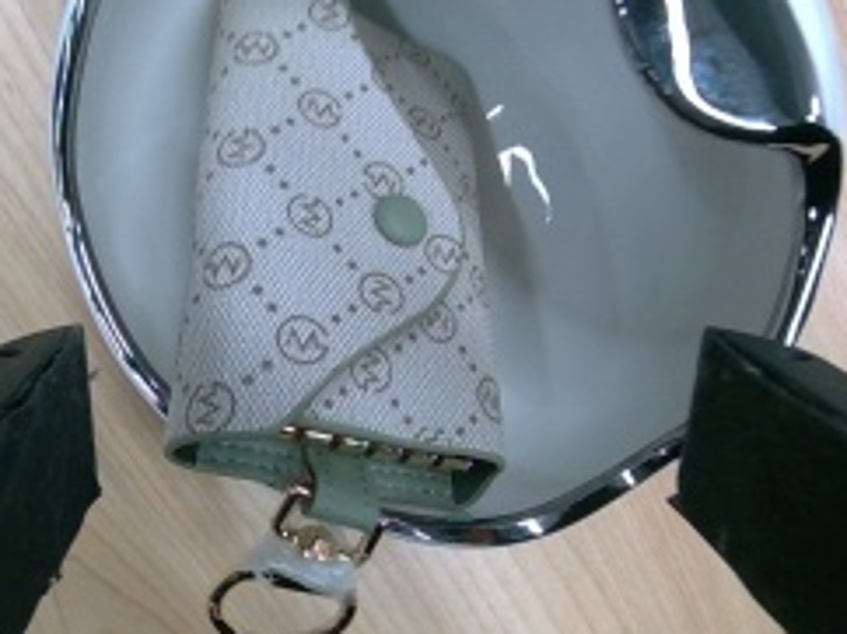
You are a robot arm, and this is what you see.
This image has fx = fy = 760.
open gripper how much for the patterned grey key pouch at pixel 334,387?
5.3 cm
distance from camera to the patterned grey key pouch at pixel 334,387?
12.2 cm
